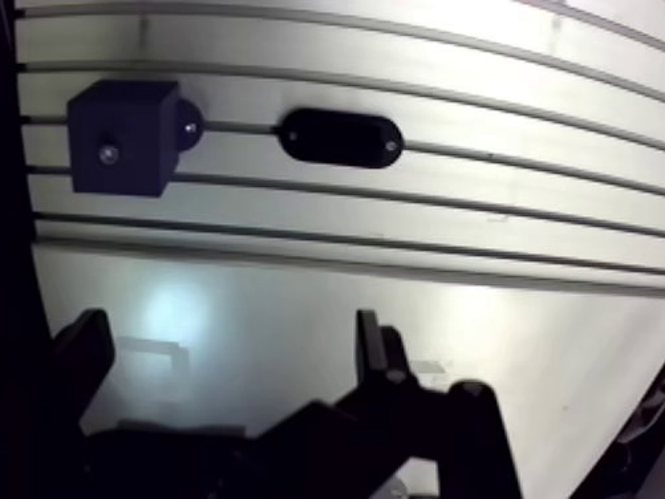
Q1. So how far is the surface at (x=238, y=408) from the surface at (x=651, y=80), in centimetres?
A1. approximately 57.8 centimetres

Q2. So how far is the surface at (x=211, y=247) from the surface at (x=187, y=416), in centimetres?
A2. approximately 23.8 centimetres

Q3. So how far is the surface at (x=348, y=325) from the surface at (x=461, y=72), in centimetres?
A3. approximately 27.3 centimetres

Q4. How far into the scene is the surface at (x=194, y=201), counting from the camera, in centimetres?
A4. approximately 45.1 centimetres

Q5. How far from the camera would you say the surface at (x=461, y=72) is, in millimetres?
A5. approximately 403 millimetres

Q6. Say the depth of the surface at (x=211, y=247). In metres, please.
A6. approximately 0.477 metres

